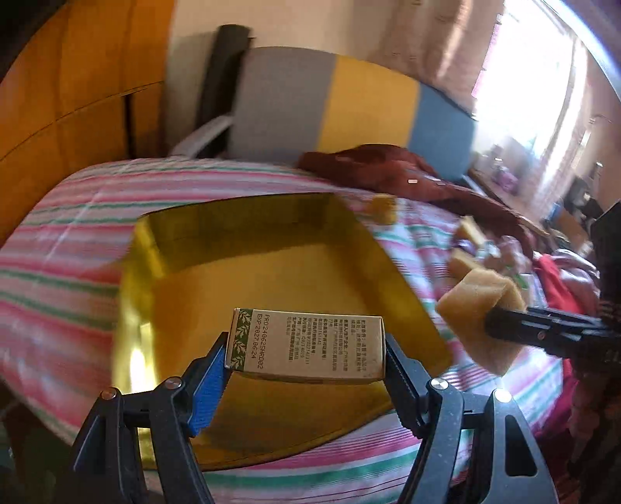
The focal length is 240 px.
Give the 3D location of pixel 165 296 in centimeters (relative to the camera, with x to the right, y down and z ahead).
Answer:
(-15.5, 2.8, 23.2)

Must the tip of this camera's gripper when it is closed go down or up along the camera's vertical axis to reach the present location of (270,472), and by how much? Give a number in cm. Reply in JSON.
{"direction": "down", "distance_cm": 12.5}

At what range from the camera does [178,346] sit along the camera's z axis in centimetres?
19.9

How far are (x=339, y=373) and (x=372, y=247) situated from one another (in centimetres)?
20.7

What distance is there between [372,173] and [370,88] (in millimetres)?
654

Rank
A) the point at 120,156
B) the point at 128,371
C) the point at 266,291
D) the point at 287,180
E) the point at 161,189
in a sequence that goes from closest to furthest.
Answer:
the point at 128,371, the point at 266,291, the point at 161,189, the point at 287,180, the point at 120,156

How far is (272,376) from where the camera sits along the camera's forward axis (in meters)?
0.10

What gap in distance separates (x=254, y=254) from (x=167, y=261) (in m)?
0.11

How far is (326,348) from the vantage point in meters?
0.10

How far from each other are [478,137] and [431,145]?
0.60 meters

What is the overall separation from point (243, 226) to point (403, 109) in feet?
3.04

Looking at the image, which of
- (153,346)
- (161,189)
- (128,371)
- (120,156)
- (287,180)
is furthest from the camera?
(120,156)

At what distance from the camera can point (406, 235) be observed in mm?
406

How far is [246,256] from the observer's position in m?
0.29

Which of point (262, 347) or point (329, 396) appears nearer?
point (262, 347)

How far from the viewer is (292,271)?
288mm

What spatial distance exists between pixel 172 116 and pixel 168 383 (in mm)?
1466

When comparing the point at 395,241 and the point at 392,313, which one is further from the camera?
the point at 395,241

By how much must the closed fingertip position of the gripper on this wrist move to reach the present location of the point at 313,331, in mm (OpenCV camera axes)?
(4, -7, -25)

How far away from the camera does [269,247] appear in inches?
12.14

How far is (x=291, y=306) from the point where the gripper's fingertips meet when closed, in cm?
12.6

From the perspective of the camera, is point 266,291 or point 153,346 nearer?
point 153,346

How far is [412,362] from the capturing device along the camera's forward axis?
0.09 meters

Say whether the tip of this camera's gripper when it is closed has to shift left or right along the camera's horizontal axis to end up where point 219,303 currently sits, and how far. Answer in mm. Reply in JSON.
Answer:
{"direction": "left", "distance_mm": 90}

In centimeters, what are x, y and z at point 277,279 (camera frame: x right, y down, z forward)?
(-3.2, 1.0, 27.6)

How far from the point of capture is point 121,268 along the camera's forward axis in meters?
0.24

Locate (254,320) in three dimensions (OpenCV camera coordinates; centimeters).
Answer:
(-2.4, 2.3, 10.9)
